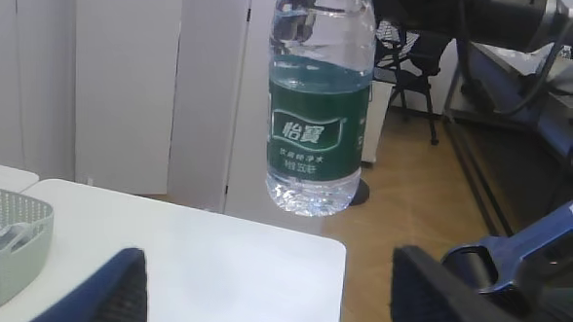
Operator: From the camera, how far is the dark green label at (316, 128)? In mm, please. A rough figure will do.
Robot: 269
Operator: Straight-line distance, gripper fingertips to the bottle at (323, 38)? In mm, please. A rough figure will do.
Robot: 162
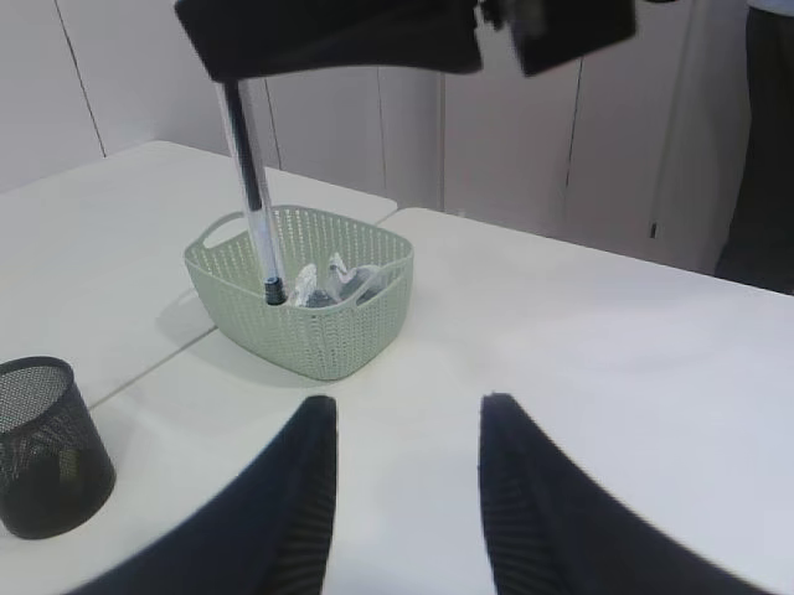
Operator: From the camera, how far is the pale green plastic basket at (324, 343)? In mm, please. A rough figure will do.
Robot: 528
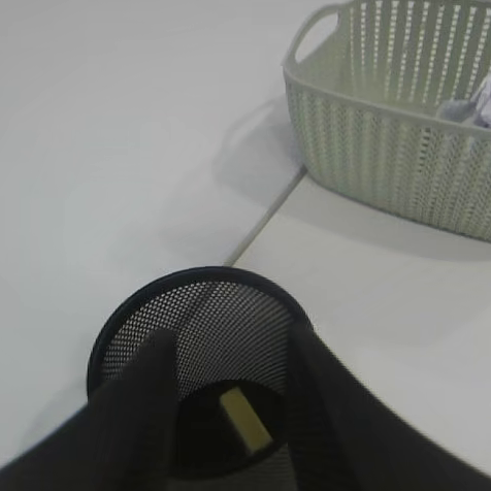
Operator: From the camera, how far is the yellow eraser at (250, 428)? In mm, please. A rough figure will do.
Robot: 242
